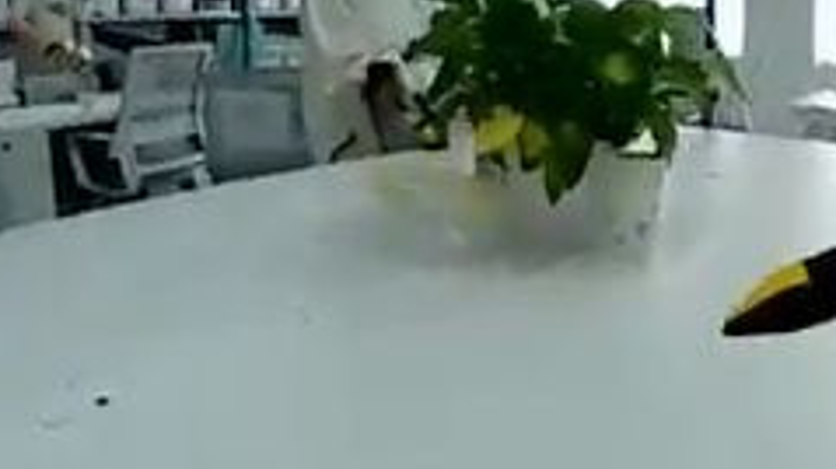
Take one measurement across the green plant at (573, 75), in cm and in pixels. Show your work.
Real span ≈ 22.4 cm
Opposite edges: (545, 191), (592, 1)
Apparent span = √((592 - 545)² + (191 - 1)²) = 196 px
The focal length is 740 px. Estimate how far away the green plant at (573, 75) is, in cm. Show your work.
Depth = focal length × real span / apparent span = 740 × 22.4 / 196 = 84.6 cm
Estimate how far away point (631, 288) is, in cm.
72.9
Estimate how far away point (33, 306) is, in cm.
66.5
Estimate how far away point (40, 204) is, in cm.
261.0
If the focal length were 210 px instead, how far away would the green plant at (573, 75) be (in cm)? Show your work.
Depth = focal length × real span / apparent span = 210 × 22.4 / 196 = 24.0 cm
